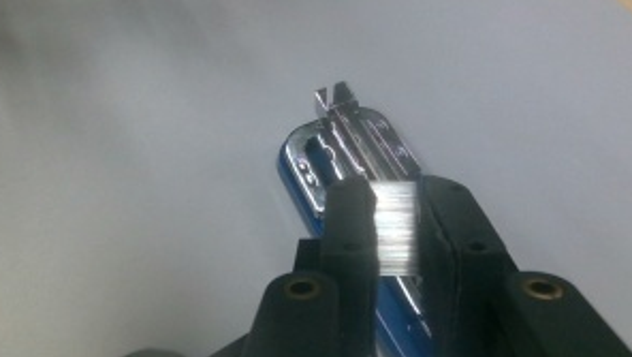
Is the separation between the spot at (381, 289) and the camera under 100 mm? No
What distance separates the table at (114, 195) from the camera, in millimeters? 225 mm
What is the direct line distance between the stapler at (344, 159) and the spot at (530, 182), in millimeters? 96 mm
